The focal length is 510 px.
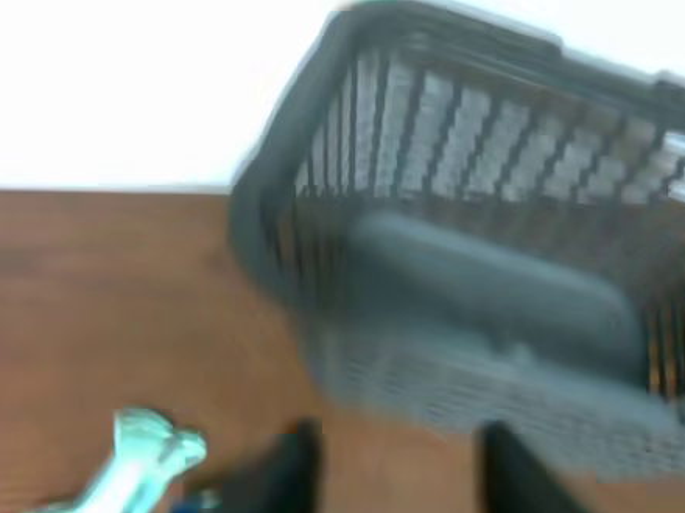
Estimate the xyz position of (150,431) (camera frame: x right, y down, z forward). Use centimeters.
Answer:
(-16.3, 15.0, 44.8)

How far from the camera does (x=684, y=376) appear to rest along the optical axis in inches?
17.57

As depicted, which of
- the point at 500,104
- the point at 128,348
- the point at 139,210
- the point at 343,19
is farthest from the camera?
the point at 139,210

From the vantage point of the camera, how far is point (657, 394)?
0.473m

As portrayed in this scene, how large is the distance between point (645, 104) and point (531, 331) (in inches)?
9.76

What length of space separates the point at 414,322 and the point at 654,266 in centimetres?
26.6

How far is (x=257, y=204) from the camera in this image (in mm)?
276

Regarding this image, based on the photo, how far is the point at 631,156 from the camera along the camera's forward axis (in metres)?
0.450

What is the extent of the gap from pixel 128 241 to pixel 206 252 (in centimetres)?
8.3

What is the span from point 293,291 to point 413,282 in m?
0.293

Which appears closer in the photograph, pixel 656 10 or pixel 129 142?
pixel 656 10

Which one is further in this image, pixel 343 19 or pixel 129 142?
pixel 129 142

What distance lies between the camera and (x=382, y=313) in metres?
0.520

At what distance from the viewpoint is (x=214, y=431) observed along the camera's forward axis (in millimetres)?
482

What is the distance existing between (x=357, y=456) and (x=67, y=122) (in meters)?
0.438

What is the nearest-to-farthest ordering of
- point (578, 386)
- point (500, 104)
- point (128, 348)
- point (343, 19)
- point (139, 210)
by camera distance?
1. point (578, 386)
2. point (343, 19)
3. point (500, 104)
4. point (128, 348)
5. point (139, 210)

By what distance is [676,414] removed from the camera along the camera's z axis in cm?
24.8

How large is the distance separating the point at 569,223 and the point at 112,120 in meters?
0.491

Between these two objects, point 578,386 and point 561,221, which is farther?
point 561,221

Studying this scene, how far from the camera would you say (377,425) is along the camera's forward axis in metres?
0.497

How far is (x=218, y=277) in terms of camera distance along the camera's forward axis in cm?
56.8

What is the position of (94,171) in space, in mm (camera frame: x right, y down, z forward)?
(-277, -95, 602)

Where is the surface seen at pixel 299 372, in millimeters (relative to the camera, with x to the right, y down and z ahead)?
(-42, 118, 519)
